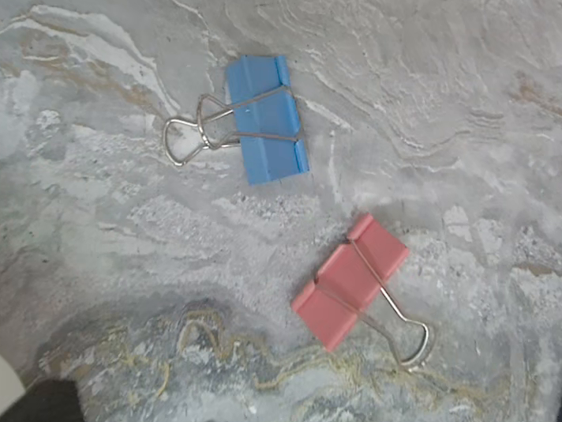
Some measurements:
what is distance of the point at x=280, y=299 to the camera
24.2 centimeters, roughly.

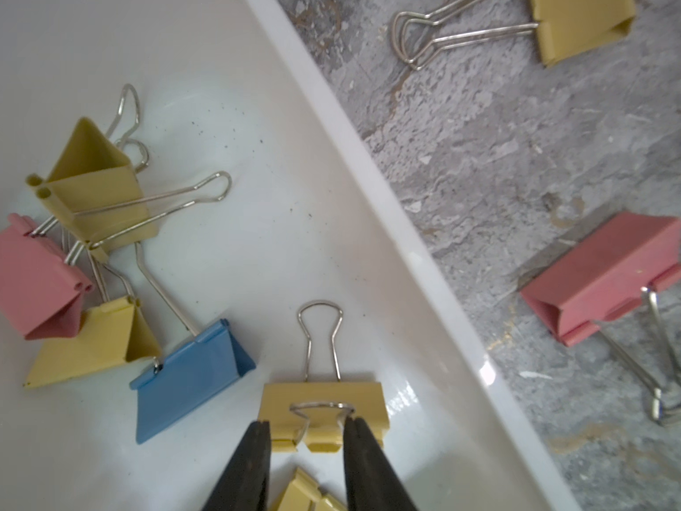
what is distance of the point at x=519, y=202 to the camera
13.3 centimeters, roughly.

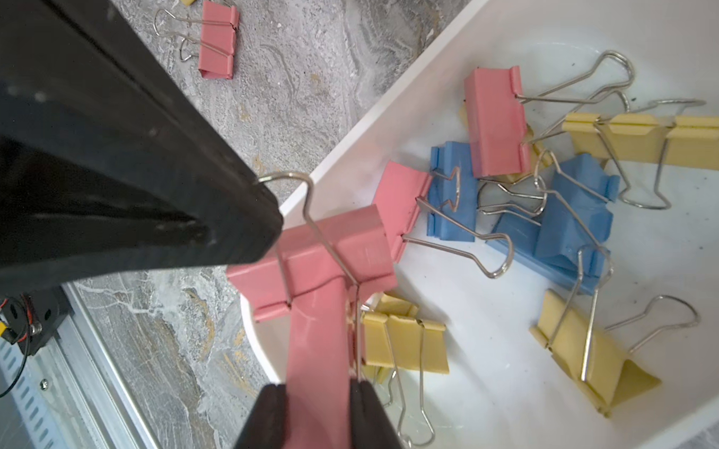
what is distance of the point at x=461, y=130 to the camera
22.0 centimeters, roughly.

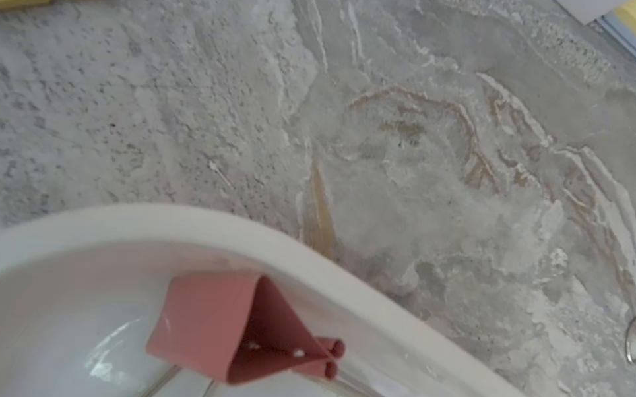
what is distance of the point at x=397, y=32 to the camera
15.7 centimeters, roughly.

